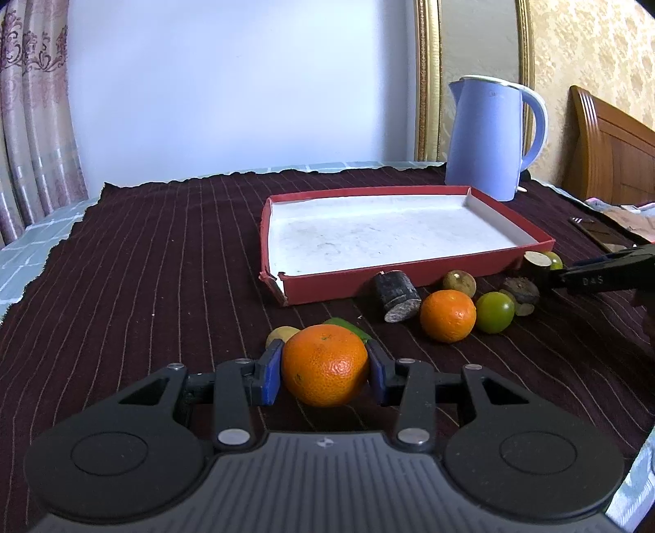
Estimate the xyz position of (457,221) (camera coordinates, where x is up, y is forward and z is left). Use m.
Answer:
(0.072, 0.395, -0.185)

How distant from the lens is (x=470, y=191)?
0.433 metres

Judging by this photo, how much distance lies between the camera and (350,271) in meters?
0.237

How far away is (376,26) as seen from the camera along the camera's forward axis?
69.4 cm

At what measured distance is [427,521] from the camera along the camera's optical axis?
36 millimetres

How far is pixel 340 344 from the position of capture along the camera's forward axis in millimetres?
127

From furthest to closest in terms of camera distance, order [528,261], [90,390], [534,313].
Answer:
[528,261]
[534,313]
[90,390]

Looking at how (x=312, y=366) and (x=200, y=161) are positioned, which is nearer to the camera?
(x=312, y=366)

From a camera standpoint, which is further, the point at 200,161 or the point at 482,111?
the point at 200,161

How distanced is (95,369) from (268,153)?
0.852 metres

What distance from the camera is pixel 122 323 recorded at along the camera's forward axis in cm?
23.0

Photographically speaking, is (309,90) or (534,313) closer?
(534,313)

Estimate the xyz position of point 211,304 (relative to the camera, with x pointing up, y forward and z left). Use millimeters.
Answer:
(-28, 257, 100)

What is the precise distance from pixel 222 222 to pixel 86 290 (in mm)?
208

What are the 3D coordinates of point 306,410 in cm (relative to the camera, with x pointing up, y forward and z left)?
(-8.1, 16.8, 1.1)

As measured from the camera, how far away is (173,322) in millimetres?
234

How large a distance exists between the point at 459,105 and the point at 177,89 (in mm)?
825

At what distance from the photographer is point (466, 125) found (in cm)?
46.8

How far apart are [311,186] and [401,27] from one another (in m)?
0.669

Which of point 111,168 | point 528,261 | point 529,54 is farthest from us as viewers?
point 111,168

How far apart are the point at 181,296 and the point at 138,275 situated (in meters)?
0.081

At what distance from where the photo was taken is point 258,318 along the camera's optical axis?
242 mm

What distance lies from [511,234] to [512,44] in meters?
0.782
